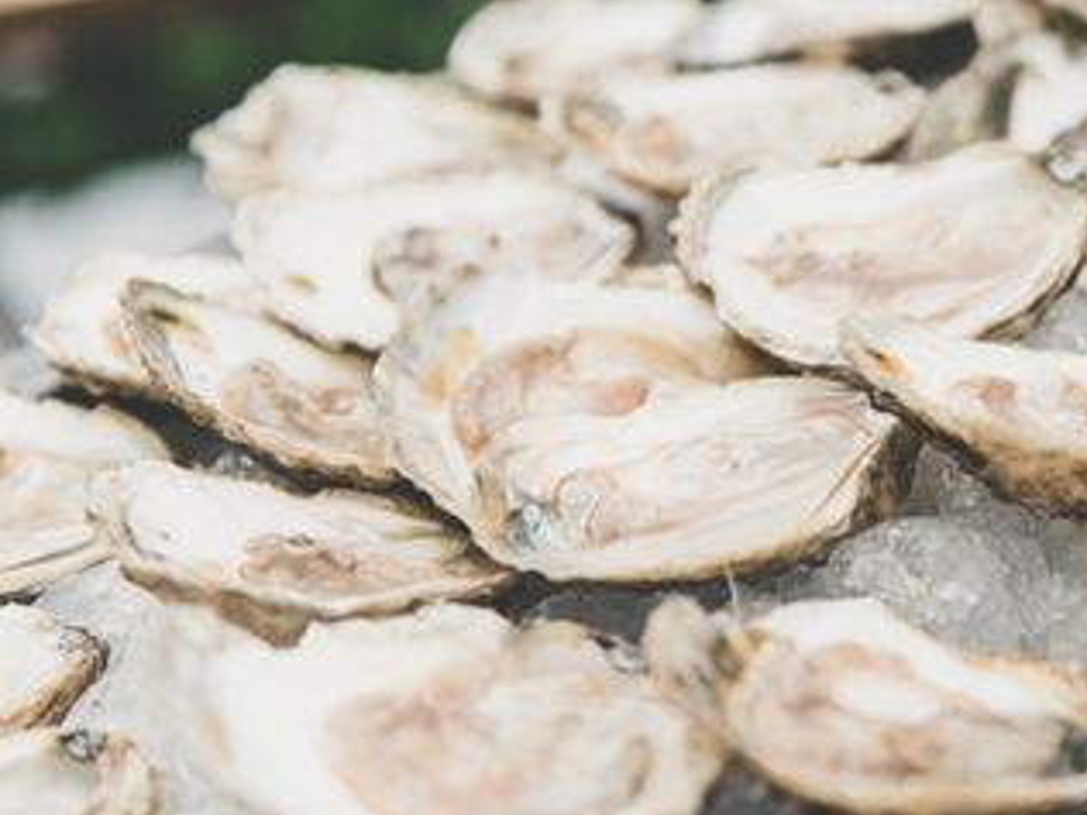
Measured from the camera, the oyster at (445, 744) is 0.61 meters away.
